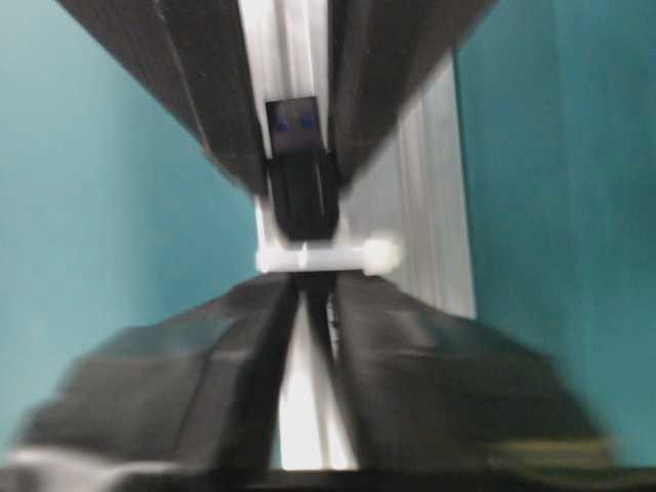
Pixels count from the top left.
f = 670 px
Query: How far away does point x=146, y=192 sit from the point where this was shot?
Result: approx. 207 mm
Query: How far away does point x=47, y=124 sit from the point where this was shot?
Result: approx. 204 mm
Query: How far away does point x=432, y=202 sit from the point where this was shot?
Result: approx. 193 mm
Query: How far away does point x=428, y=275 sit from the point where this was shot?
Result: approx. 195 mm
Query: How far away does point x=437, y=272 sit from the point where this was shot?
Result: approx. 195 mm
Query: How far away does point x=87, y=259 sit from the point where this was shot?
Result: approx. 207 mm
